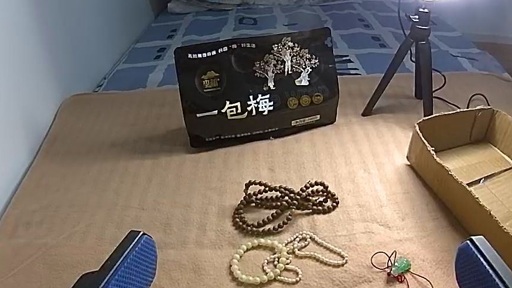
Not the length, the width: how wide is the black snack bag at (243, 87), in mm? 154mm
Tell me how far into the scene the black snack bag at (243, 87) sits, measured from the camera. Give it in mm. 508mm
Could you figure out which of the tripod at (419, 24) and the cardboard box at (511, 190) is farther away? the tripod
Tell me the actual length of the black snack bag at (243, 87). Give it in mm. 234mm
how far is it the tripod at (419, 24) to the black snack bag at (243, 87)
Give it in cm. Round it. 28cm
